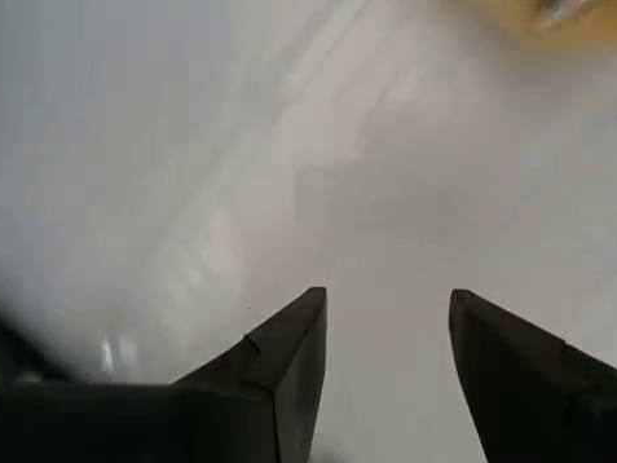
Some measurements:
[request] Which one is more in the foreground, the spot at (x=334, y=413) or the spot at (x=322, y=120)?
[reply] The spot at (x=322, y=120), it seems.
[request] Estimate the camera's range to the spot at (x=221, y=277).
[reply] Looks like 8.8 inches.
[request] Of the spot at (x=127, y=300) and the spot at (x=290, y=98), which one is farther from the camera?
[reply] Farther: the spot at (x=127, y=300)
[request] Please give distance of the spot at (x=127, y=300) from the spot at (x=250, y=181).
[reply] Just about 3.9 inches.
[request] Relative to the camera, is the spot at (x=250, y=181) nearer than the spot at (x=502, y=360)?
[reply] No.
[request] Based on this photo, what's the distance between the spot at (x=334, y=413) and the spot at (x=290, y=98)?
[reply] About 6.6 inches, straight-line.
[request] Distance of the spot at (x=322, y=120) relative to the spot at (x=502, y=360)?
[reply] 5.9 inches or so.
